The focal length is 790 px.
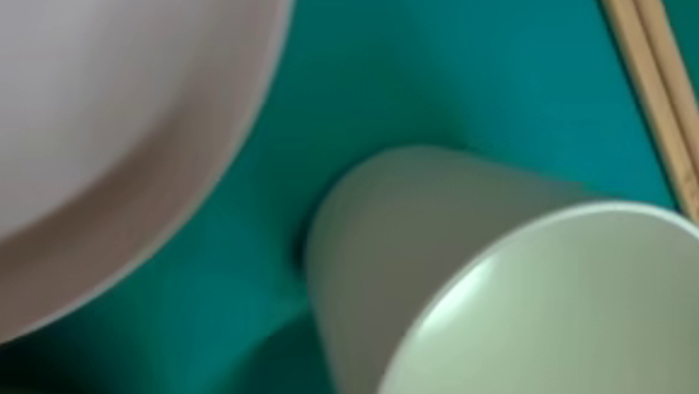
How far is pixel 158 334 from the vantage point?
20.4 cm

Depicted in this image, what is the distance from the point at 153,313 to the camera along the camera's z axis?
201 millimetres

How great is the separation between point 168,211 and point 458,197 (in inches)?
2.53

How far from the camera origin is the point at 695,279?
149 mm

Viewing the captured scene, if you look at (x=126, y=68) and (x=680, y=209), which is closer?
(x=126, y=68)

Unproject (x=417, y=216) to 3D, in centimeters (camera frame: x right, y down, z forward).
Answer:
(1.4, 0.4, 15.8)

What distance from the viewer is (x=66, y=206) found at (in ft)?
0.59

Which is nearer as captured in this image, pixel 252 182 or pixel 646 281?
pixel 646 281

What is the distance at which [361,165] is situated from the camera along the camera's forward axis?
0.664ft

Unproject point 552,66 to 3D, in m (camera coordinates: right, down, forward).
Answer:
(0.055, -0.035, 0.212)

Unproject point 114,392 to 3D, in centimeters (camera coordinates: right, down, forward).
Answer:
(-6.1, 5.1, 20.5)

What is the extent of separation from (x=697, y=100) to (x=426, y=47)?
3.31 inches

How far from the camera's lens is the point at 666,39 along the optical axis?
0.21 meters

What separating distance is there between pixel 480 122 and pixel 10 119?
114 mm

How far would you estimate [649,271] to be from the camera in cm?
16.0

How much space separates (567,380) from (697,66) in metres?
0.10

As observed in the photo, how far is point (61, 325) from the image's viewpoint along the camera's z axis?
0.20 m

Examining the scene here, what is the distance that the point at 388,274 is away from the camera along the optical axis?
147 mm

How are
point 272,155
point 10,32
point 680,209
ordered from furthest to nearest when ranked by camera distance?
point 680,209 → point 272,155 → point 10,32

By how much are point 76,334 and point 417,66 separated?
0.357ft

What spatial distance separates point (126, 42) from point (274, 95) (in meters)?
0.04

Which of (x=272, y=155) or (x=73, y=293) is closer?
(x=73, y=293)

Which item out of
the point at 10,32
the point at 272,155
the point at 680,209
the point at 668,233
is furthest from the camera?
the point at 680,209
